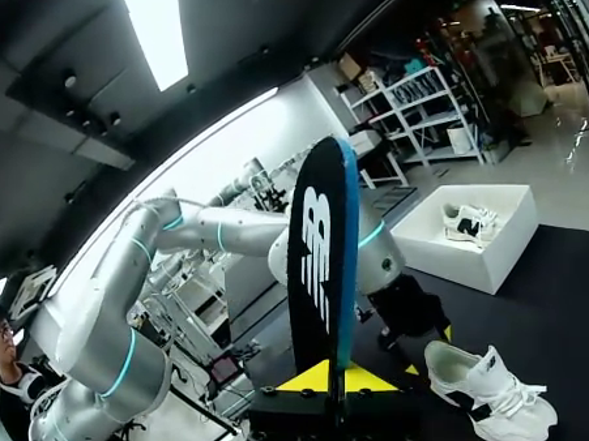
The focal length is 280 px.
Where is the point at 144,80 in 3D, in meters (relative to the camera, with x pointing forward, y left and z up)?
(2.947, 2.072, 1.937)

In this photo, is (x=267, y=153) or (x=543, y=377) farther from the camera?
(x=267, y=153)

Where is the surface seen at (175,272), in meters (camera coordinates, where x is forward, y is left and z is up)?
(1.721, 0.817, -0.319)

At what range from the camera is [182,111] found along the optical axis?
14.430ft

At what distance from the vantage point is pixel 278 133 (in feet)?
15.991

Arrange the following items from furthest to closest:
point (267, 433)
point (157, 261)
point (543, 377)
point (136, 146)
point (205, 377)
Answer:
point (136, 146)
point (205, 377)
point (157, 261)
point (543, 377)
point (267, 433)

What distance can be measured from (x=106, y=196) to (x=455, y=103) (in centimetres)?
561.6

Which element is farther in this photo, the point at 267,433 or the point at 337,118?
the point at 337,118

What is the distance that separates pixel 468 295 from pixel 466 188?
1.243ft

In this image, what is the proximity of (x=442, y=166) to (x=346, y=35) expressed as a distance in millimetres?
2880

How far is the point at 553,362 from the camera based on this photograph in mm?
278

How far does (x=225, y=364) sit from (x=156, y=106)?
405.3 cm

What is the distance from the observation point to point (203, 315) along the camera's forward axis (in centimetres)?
434.6

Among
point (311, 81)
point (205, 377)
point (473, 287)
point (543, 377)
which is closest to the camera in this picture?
point (543, 377)

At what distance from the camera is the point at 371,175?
4402 mm

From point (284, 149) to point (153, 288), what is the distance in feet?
12.281

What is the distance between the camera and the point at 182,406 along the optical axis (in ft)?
8.151

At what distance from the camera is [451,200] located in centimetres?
83.8

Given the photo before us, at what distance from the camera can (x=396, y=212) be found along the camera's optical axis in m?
1.396

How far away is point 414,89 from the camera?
321.8 cm

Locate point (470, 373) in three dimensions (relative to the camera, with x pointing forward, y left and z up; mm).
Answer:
(292, -253, -219)

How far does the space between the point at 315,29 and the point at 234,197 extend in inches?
157.87

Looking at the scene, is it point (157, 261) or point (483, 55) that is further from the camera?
point (483, 55)
